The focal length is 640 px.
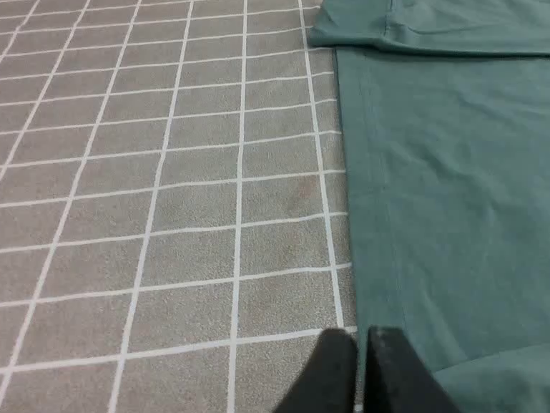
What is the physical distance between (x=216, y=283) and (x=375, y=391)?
0.222 meters

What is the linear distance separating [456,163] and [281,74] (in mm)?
161

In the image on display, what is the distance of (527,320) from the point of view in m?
0.274

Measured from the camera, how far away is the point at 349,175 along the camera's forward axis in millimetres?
367

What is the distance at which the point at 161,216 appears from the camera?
36.0cm

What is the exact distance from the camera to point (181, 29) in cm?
54.8

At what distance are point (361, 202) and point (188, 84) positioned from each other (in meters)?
0.188

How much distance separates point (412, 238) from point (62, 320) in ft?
0.558

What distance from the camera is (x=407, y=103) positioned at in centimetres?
42.0

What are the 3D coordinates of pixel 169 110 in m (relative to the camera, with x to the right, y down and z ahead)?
(-0.070, -0.065, 0.446)

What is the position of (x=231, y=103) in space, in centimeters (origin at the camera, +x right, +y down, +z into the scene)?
(-2.9, -7.0, 44.6)

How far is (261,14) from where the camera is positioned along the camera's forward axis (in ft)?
1.824

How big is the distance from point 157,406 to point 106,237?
11.4cm

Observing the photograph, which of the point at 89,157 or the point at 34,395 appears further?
the point at 89,157

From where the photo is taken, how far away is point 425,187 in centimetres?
35.2

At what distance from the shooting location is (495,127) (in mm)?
388

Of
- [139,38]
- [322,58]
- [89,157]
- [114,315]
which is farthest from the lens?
[139,38]

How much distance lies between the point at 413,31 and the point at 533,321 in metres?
0.287

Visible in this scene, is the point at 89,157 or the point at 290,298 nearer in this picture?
the point at 290,298

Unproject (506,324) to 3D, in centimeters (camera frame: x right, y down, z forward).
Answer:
(10.1, 5.2, 27.3)

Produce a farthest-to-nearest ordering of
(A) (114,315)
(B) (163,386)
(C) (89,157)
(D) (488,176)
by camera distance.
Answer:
(C) (89,157) > (D) (488,176) > (A) (114,315) > (B) (163,386)

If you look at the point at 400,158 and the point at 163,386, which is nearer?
the point at 163,386

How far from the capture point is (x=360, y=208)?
34.4cm
